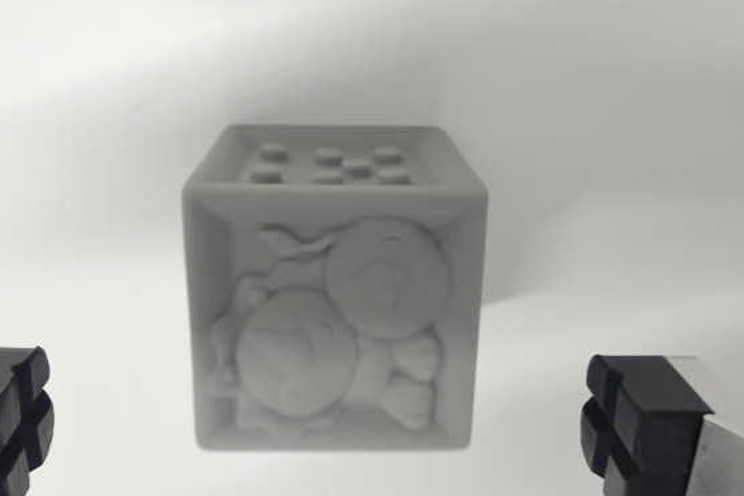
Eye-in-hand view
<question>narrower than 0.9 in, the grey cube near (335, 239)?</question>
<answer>no</answer>
